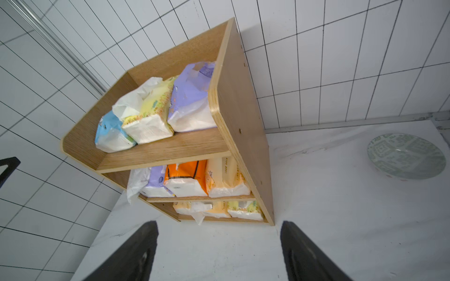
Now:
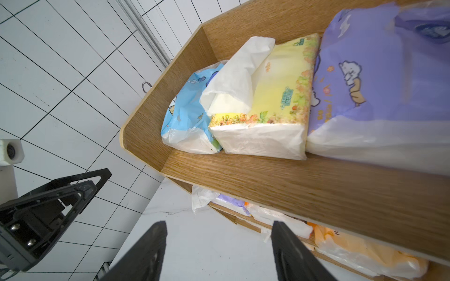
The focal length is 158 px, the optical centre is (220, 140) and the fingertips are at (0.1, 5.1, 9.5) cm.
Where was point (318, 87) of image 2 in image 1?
[172, 99]
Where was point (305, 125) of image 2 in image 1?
[161, 115]
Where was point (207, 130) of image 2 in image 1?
[122, 129]
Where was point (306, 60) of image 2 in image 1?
[168, 87]
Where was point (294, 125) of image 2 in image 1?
[155, 115]
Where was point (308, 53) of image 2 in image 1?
[170, 84]
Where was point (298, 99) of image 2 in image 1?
[158, 104]
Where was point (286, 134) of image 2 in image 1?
[155, 121]
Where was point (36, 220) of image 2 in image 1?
out of view
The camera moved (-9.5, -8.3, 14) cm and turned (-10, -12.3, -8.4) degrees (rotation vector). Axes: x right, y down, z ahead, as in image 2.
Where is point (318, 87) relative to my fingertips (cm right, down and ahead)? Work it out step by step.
In image 1: (172, 99)
Lens distortion: small
With the camera's turn undone = (172, 99) rotated by (10, 12.3, 8.4) degrees = (214, 66)
Disparity in x = 214 − 318 = -104 px
Pixels from centre = 214 − 220 = -6 px
Depth = (focal length × move right − pixels from centre × move ahead) ÷ disparity = (158 × (-9.5) − (-6) × 14) ÷ (-104) = (-1501 − (-84)) ÷ (-104) = -1417 ÷ (-104) = 13.6 cm
Right of the camera ≈ 8.5 cm
Down from the camera ≈ -4.3 cm
Offset = (right, down, depth) − fingertips = (8.5, -4.3, 13.6) − (0.1, 5.1, 9.5) = (8.4, -9.4, 4.1) cm
Is that point where the fingertips would close? no
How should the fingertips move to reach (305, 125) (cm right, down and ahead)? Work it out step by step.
In image 1: (161, 115)
Lens distortion: small
With the camera's turn undone = (161, 115) rotated by (10, 12.3, 8.4) degrees = (202, 82)
Disparity in x = 202 − 305 = -103 px
Pixels from centre = 202 − 220 = -18 px
Depth = (focal length × move right − pixels from centre × move ahead) ÷ disparity = (158 × (-9.5) − (-18) × 14) ÷ (-103) = (-1501 − (-252)) ÷ (-103) = -1249 ÷ (-103) = 12.1 cm
Right of the camera = (x − centre x) × depth ÷ focal length = (305 − 220) × 12.1 ÷ 158 = 6.5 cm
Down from the camera = (y − centre y) × depth ÷ focal length = (125 − 140) × 12.1 ÷ 158 = -1.1 cm
Offset = (right, down, depth) − fingertips = (6.5, -1.1, 12.1) − (0.1, 5.1, 9.5) = (6.4, -6.2, 2.6) cm
Is that point where the fingertips would close? no
